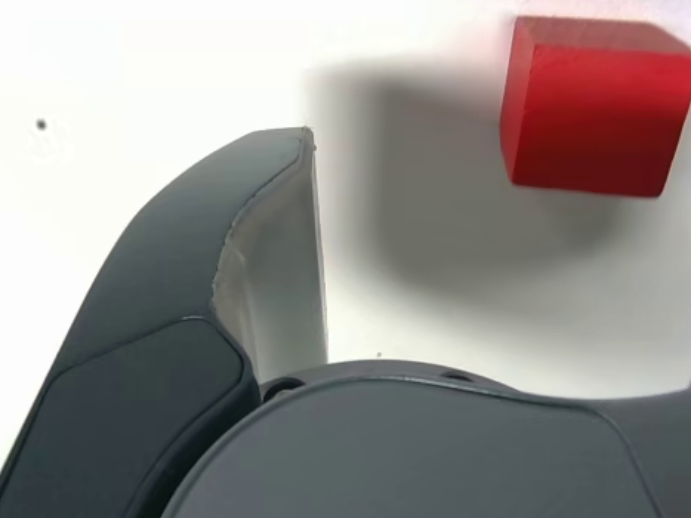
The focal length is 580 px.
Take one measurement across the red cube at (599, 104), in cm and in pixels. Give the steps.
Actual size ≈ 5.1 cm
Endpoints: (591, 193), (608, 21)
Size in pixels = √((608 − 591)² + (193 − 21)²) = 173 px
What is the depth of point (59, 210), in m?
0.253
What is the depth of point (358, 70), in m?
0.198
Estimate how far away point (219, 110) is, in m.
0.216
